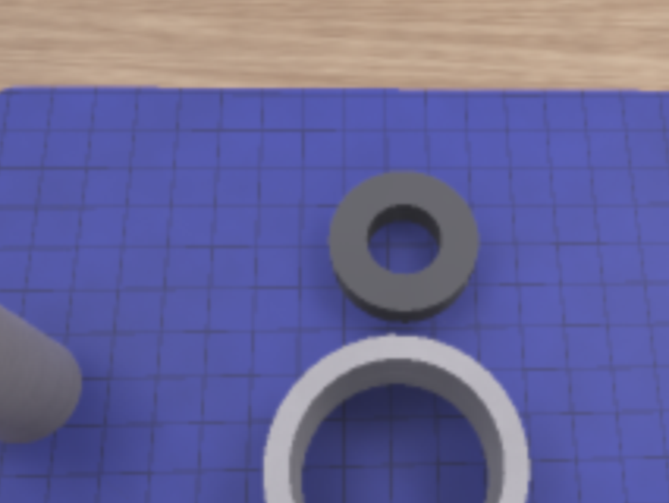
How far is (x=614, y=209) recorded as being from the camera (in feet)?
1.195

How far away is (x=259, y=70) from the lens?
1.318ft

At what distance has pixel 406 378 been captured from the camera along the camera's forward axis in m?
0.331

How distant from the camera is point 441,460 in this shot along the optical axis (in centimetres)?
33.0

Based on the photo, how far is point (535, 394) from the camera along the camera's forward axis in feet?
1.104
